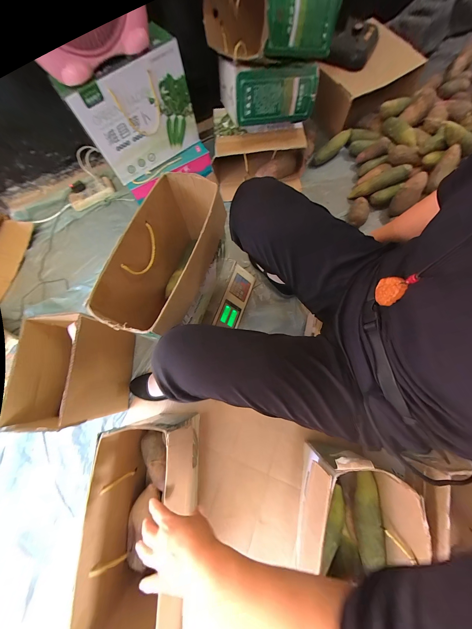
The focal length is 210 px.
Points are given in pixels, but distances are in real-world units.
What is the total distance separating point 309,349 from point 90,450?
758mm

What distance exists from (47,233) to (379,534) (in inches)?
58.37

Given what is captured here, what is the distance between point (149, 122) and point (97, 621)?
1223 mm

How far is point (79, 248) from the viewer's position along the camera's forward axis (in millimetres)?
914

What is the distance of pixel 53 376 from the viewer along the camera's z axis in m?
0.578

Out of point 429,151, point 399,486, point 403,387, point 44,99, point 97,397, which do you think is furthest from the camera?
point 429,151

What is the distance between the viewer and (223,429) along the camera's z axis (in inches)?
26.07

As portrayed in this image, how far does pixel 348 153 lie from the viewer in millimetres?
943

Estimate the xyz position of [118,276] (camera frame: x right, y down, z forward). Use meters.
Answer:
(-0.256, -0.083, 0.466)

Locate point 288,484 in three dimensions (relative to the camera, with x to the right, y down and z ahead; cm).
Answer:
(14.9, 48.2, 60.5)

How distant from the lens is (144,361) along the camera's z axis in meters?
0.738

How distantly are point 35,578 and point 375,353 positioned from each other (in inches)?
41.82

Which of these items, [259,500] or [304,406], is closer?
[304,406]

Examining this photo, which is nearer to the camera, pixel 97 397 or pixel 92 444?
pixel 97 397

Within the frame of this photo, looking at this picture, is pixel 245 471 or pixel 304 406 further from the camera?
pixel 245 471

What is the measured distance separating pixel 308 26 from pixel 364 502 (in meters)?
1.239

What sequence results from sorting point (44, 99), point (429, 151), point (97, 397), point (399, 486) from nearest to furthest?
1. point (399, 486)
2. point (97, 397)
3. point (44, 99)
4. point (429, 151)

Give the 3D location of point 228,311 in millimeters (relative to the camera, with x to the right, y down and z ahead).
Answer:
(-25, -11, 724)

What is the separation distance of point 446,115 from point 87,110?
1309mm

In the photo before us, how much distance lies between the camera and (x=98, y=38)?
59.9 cm

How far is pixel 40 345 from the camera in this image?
21.64 inches

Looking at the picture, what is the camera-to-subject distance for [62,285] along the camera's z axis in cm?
85.5

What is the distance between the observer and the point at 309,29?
0.614 meters
